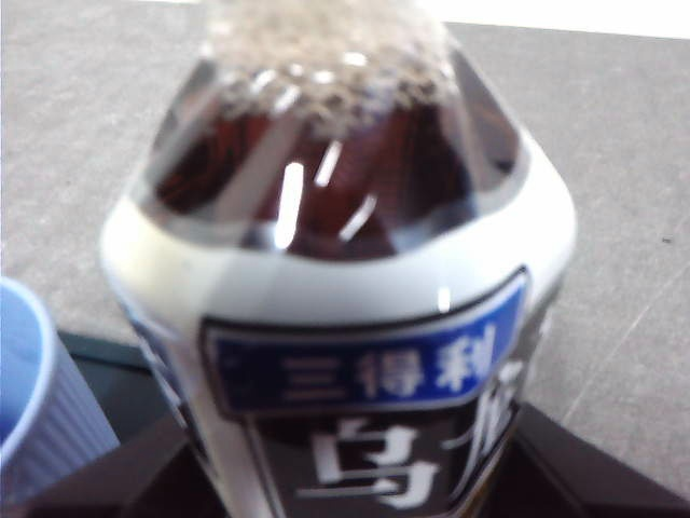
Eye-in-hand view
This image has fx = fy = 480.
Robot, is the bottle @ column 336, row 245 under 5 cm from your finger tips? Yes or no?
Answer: No.
